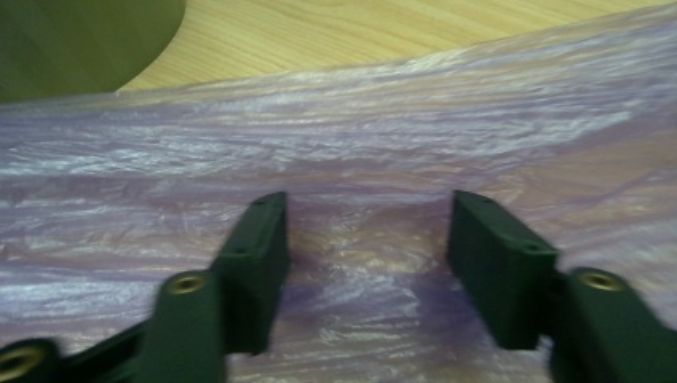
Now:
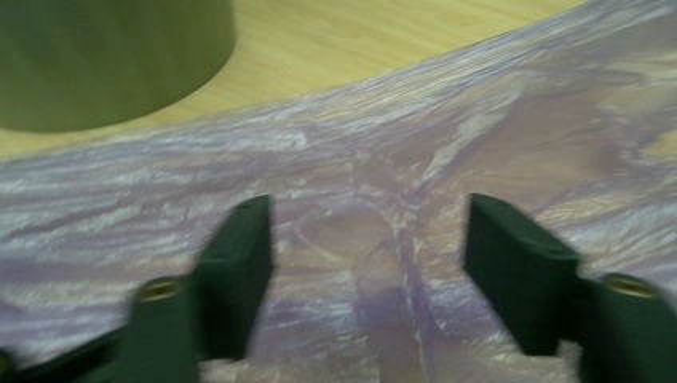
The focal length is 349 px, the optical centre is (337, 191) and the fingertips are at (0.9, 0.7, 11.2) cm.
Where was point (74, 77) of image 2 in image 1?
out of view
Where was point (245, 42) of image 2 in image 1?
[195, 11]
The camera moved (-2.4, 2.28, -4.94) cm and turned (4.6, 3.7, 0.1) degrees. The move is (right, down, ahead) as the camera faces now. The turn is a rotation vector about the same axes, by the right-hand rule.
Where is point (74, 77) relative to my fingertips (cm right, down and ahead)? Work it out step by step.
Match in image 1: out of view, so can't triangulate
Estimated depth ~ 14.9 cm
Right of the camera ~ -11.4 cm
Down from the camera ~ -4.9 cm
From the fingertips = (right, down, depth) - fingertips = (-11.4, -4.9, 14.9) - (0.9, 0.7, 11.2) = (-12.3, -5.6, 3.7) cm
Between the fingers? no
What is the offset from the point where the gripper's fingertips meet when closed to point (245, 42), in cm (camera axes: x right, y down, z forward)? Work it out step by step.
Match in image 1: (195, 11)
Lens distortion: small
Without the rotation = (195, 11) rotated by (-4.6, -3.7, -0.1) degrees = (174, 41)
Shift in x = 174 - 245 = -71 px
Pixels from centre = 174 - 337 = -163 px
Depth = (focal length * move right - pixels from centre * move ahead) / shift = (349 * (-2.4) - (-163) * (-4.94)) / (-71) = (-837.6 - 805.22) / (-71) = -1642.82 / (-71) = 23.1 cm
Right of the camera ~ -6.2 cm
Down from the camera ~ -10.0 cm
From the fingertips = (right, down, depth) - fingertips = (-6.2, -10.0, 23.1) - (0.9, 0.7, 11.2) = (-7.1, -10.7, 11.9) cm
Between the fingers? no
